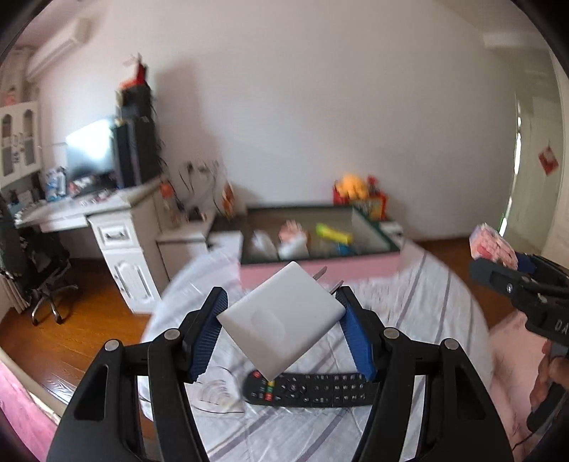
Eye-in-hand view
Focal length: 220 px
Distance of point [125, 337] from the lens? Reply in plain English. The depth is 0.9 m.
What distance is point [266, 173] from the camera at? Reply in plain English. 1.4 m.
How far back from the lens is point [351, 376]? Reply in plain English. Depth: 0.2 m.
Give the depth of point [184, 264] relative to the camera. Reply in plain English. It's roughly 1.2 m from the lens.
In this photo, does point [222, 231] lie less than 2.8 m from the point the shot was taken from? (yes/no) yes
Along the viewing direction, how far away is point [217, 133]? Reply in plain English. The camera is 1.2 m from point [217, 133].
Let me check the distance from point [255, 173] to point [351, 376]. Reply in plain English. 1.3 m
